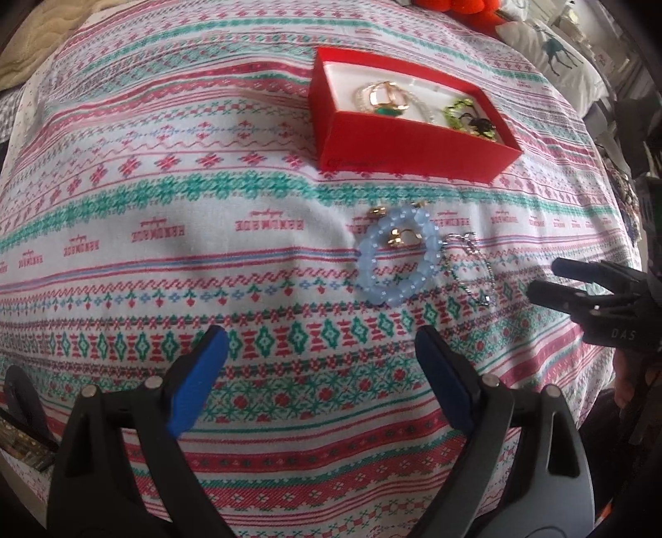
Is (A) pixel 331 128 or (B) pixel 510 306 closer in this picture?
(A) pixel 331 128

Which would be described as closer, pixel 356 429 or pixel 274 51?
pixel 356 429

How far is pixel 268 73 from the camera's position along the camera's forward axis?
18.9 cm

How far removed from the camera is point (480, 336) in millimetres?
147

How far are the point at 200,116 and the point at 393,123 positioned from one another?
0.140 m

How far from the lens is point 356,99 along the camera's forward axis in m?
0.163

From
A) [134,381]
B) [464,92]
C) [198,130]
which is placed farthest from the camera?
[464,92]

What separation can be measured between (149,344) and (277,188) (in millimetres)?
121

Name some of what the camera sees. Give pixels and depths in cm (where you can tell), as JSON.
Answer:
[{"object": "red box", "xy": [397, 136], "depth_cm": 15.0}, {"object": "blue bead bracelet", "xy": [397, 256]}]

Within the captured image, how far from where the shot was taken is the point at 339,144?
15.4 centimetres

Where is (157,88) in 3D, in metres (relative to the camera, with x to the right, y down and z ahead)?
(-0.155, -0.165, 0.163)

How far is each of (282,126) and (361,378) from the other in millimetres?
180

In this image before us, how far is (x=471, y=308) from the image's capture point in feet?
0.512

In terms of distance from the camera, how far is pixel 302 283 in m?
0.144

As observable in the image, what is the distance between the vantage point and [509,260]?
187mm

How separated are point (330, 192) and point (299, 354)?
0.352 ft

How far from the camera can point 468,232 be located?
18.5cm

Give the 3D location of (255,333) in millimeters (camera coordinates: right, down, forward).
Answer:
(-35, 39, 130)
